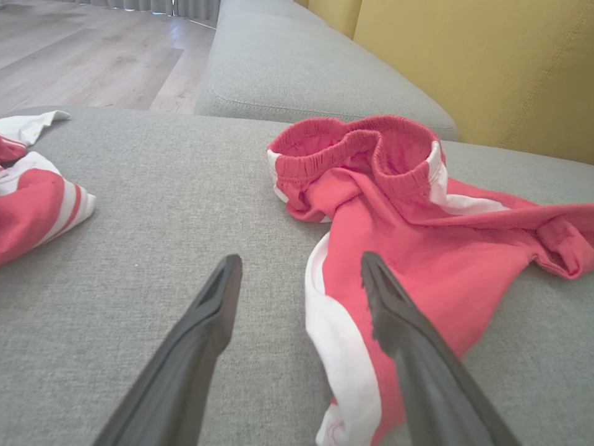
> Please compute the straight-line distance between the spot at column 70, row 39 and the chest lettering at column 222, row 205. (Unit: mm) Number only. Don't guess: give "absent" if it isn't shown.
absent
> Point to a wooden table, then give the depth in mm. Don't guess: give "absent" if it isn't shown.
absent
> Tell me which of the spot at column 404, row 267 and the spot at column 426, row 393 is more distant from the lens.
spot at column 404, row 267
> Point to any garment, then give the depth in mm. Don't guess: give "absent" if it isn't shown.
column 429, row 247, 205 millimeters
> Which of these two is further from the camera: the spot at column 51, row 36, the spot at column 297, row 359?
spot at column 51, row 36
